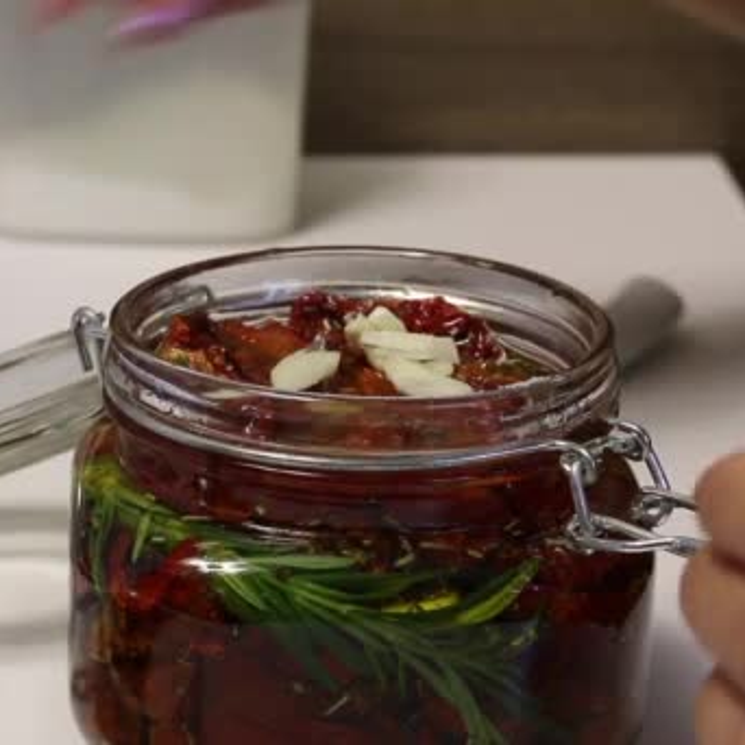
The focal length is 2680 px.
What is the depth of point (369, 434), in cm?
47.4
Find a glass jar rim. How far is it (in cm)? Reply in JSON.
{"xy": [221, 430], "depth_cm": 48.2}
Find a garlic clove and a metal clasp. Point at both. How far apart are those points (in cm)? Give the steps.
Garlic clove: at (410, 345), depth ≈ 51.2 cm
Metal clasp: at (643, 508), depth ≈ 48.9 cm
Difference in the image plane ≈ 5.1 cm
Depth difference = 51.2 - 48.9 = 2.3 cm
Straight-line distance = √(difference in the image plane² + depth difference²) = √(5.1² + 2.3²) = 5.6 cm
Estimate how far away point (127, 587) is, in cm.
49.3
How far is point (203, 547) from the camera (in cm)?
48.2
